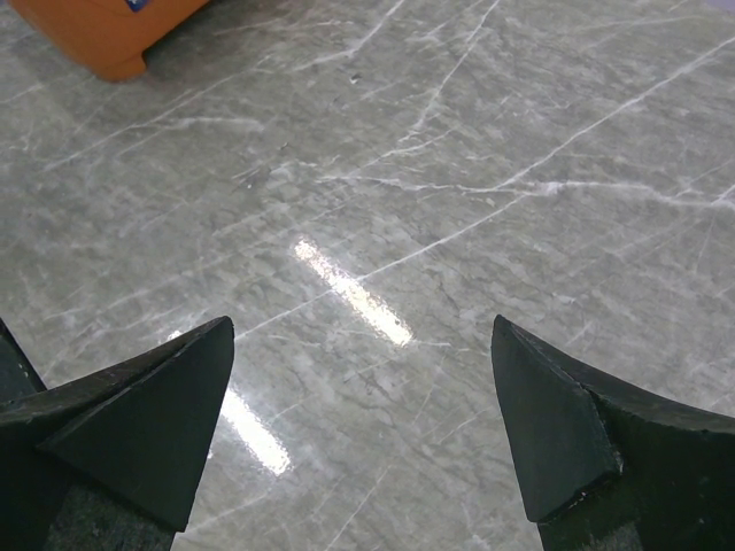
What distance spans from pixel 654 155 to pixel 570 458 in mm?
397

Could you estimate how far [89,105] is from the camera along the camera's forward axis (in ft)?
1.706

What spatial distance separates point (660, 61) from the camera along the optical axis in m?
0.432

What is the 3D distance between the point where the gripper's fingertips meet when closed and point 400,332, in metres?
0.223

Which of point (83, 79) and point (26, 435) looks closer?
point (26, 435)

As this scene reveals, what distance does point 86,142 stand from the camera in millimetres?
497

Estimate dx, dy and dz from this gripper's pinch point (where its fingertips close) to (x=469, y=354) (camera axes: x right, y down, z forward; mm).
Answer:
(78, 45, 205)

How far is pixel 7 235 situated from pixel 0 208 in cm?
4.0

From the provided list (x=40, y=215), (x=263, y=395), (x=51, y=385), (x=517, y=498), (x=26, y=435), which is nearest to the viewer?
(x=26, y=435)

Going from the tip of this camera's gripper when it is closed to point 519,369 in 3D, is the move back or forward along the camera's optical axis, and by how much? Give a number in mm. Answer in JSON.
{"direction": "back", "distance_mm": 30}

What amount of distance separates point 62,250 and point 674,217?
568 mm

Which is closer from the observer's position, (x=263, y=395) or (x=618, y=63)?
(x=263, y=395)

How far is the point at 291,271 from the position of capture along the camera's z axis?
40.3 cm

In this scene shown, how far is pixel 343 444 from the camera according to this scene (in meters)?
0.342

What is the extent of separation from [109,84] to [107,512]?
58.4 centimetres

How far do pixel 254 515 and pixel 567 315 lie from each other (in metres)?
0.284

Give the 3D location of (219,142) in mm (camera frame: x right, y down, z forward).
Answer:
(-164, -136, 470)

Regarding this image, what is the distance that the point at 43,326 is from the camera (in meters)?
0.418

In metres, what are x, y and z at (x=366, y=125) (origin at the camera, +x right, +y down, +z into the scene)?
(-0.010, -0.148, 0.451)

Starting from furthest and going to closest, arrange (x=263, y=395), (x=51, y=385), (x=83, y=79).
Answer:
(x=83, y=79)
(x=51, y=385)
(x=263, y=395)

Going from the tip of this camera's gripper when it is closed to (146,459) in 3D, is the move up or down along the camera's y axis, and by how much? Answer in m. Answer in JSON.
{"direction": "down", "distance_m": 0.021}

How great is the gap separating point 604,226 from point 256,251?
0.305 metres

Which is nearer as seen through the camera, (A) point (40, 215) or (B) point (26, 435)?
(B) point (26, 435)

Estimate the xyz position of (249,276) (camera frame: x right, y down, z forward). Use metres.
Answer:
(-0.114, 0.003, 0.407)

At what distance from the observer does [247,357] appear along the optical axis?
37.8cm

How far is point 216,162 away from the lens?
0.461 meters

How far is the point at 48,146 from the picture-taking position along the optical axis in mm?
504
